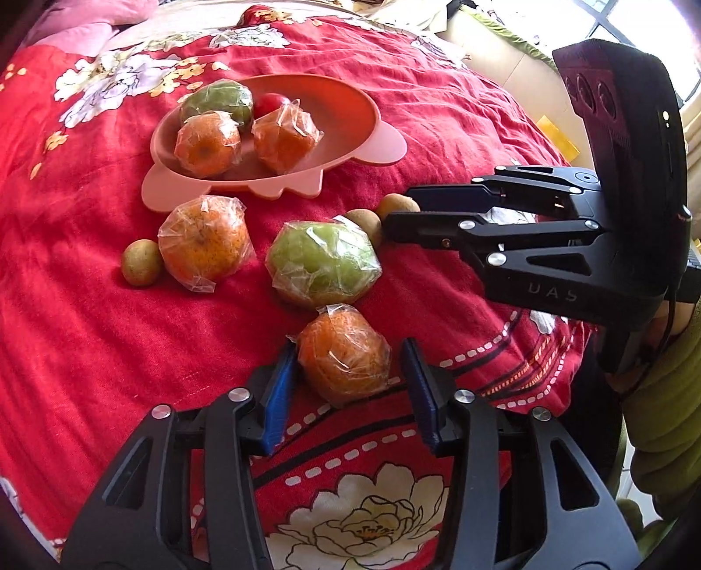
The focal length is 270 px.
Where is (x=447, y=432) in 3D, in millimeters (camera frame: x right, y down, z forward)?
(28, 43, 64)

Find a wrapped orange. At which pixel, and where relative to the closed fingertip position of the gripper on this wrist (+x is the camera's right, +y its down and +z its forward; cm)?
(342, 360), offset (-0.2, -0.6, -3.7)

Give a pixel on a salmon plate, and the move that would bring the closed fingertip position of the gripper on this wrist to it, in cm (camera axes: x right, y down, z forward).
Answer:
[350,114], offset (0.1, -15.8, 4.3)

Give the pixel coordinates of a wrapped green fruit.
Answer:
(322, 262)

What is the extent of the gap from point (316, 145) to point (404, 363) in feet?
0.465

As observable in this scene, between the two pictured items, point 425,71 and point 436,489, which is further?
point 425,71

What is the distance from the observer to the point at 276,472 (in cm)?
8.3

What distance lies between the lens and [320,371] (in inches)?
3.71

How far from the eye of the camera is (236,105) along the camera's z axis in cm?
13.8

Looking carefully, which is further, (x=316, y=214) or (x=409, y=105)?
(x=409, y=105)

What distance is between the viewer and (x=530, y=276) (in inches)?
3.01

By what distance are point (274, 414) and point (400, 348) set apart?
0.069 meters

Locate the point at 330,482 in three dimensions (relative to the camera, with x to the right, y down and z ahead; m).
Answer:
(-0.008, 0.081, 0.086)

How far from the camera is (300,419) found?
98 millimetres

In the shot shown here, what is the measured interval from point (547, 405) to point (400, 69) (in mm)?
361

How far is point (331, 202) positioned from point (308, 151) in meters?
0.033

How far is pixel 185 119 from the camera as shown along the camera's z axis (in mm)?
128

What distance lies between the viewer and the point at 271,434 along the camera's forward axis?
0.219 ft

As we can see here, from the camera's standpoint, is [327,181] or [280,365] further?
[327,181]

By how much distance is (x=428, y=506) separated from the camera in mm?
88

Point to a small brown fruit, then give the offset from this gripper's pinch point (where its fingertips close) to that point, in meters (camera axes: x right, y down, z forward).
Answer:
(142, 262), offset (-0.094, -0.043, -0.035)
